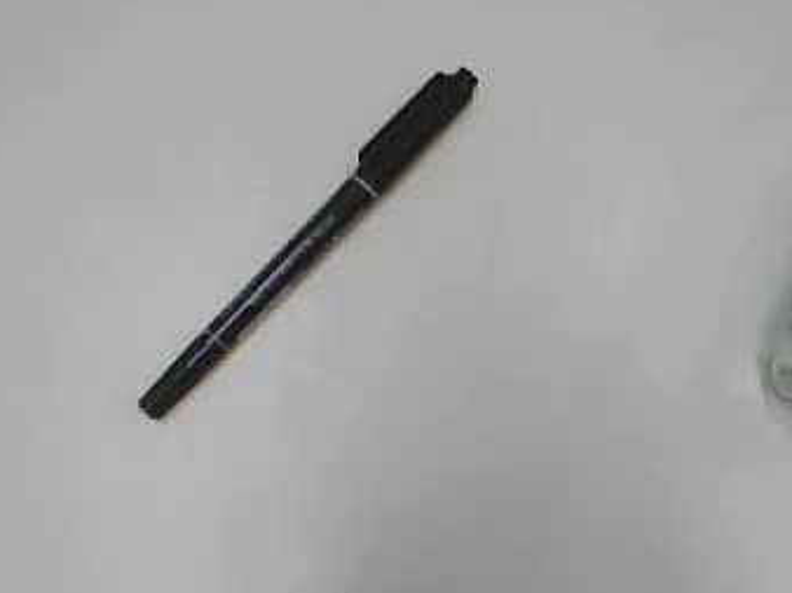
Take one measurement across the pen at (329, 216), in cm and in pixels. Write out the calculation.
Physical span ≈ 13.9 cm
Edge pixels: (140, 410), (469, 73)
Span in pixels = √((469 − 140)² + (410 − 73)²) = 471 px
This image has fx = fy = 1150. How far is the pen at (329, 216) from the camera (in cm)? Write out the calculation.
Distance from the camera = focal length × physical span / span in pixels = 1150 × 13.9 / 471 = 33.9 cm
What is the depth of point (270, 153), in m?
0.348
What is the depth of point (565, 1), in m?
0.371
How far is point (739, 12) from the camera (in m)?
0.380
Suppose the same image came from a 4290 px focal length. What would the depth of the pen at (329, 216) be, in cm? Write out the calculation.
Distance from the camera = focal length × physical span / span in pixels = 4290 × 13.9 / 471 = 126.6 cm
